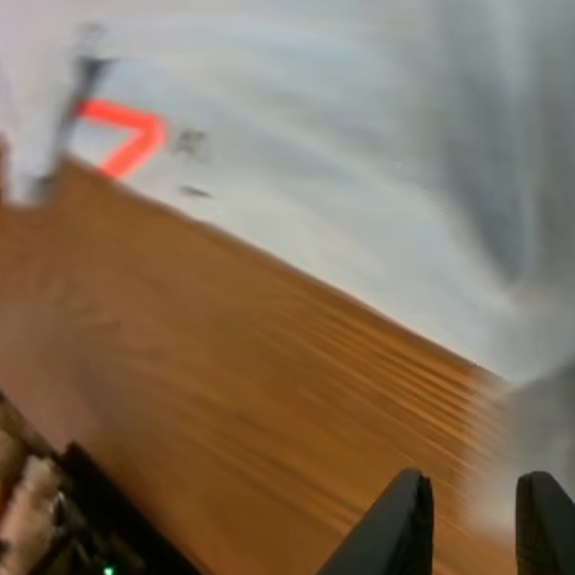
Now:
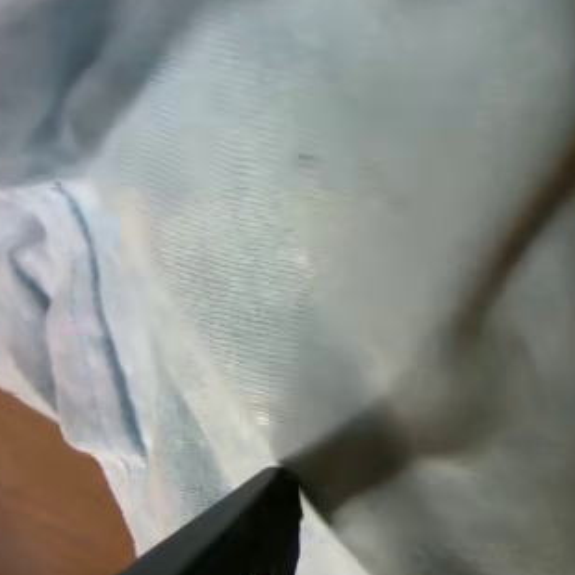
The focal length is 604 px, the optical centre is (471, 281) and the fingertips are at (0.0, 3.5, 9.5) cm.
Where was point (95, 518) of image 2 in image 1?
[273, 394]
